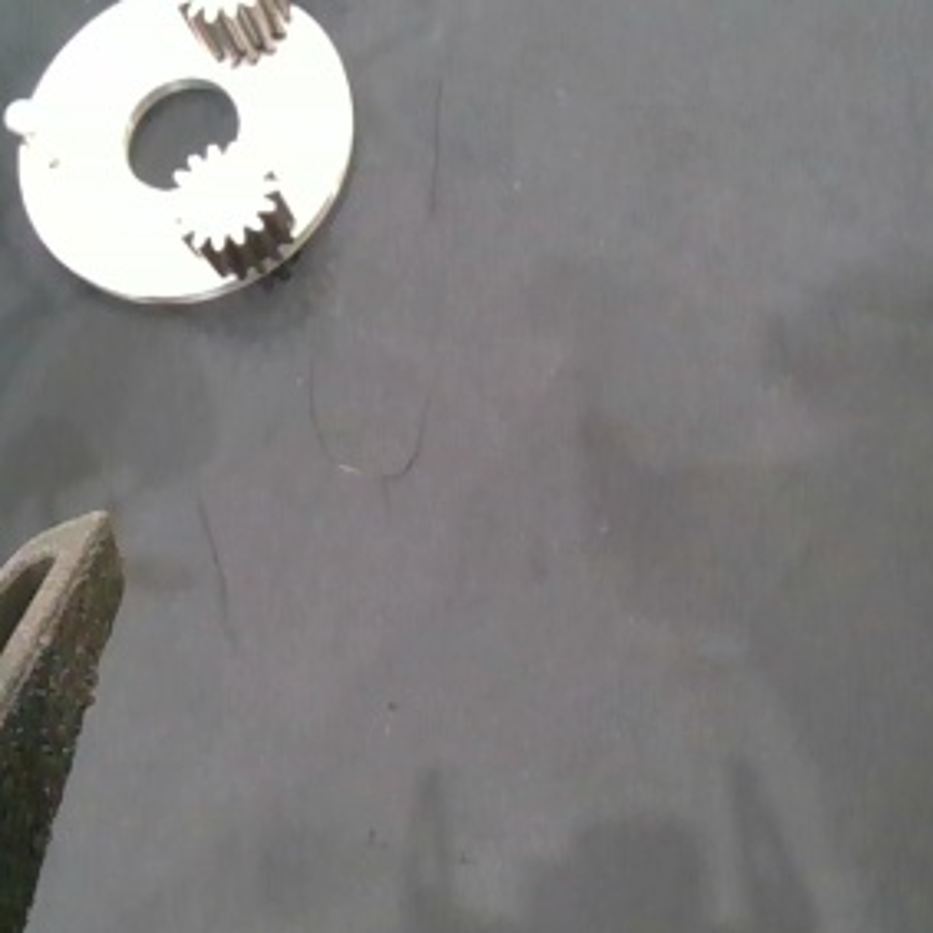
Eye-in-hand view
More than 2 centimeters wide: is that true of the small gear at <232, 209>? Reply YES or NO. YES
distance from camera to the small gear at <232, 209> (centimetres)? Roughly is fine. Around 38 centimeters
